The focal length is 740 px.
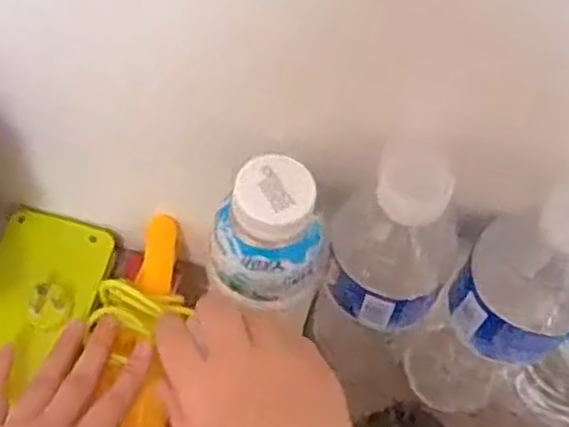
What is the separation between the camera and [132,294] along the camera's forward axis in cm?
46.6

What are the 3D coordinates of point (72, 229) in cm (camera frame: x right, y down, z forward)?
(-15.4, 1.2, 52.2)

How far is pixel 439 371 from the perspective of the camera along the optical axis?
529 mm

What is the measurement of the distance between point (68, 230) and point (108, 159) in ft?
0.196

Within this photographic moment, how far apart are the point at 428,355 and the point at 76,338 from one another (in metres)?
0.240

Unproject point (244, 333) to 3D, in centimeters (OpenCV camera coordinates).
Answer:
(-2.0, 5.6, 35.0)

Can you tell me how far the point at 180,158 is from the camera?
0.553 metres

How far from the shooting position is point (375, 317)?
41.2cm

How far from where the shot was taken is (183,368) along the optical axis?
1.150 ft

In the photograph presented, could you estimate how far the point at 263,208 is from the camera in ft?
1.169

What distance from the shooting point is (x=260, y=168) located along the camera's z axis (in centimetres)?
36.4

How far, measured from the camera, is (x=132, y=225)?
1.818 feet

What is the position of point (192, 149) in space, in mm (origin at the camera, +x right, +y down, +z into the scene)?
(-71, -49, 555)

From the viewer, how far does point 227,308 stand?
365 mm

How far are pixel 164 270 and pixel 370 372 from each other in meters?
0.157
